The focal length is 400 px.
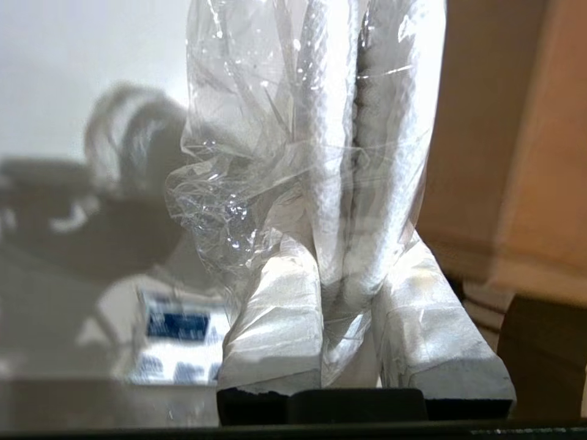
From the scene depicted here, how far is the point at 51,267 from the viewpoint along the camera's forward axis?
1.465ft

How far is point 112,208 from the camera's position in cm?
46.4

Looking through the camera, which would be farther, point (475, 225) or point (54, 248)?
point (54, 248)

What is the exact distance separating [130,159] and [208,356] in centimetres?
25.4

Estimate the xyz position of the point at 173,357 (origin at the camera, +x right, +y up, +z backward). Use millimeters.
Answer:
(-144, -165, -478)

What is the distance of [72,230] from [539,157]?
454mm

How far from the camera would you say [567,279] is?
0.219m

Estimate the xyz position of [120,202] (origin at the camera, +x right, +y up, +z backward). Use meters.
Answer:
(-0.201, 0.020, -0.466)

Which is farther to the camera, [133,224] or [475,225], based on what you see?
[133,224]

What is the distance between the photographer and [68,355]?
463mm

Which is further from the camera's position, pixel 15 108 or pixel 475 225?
pixel 15 108

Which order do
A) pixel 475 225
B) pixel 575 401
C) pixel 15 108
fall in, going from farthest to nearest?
pixel 575 401, pixel 15 108, pixel 475 225

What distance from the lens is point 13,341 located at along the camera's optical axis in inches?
17.29

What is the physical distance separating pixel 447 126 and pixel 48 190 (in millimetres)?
412

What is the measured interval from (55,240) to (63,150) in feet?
0.328

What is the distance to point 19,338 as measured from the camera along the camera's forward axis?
1.448 feet

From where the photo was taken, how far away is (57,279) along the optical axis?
0.450 m

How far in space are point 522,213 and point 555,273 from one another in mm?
46

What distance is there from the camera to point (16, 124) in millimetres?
418

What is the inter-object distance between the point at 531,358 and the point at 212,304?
0.535 meters

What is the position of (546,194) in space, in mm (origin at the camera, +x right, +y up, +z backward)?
(133, 13, -204)

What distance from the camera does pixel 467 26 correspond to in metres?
0.254

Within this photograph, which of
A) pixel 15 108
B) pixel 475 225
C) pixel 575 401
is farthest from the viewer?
pixel 575 401
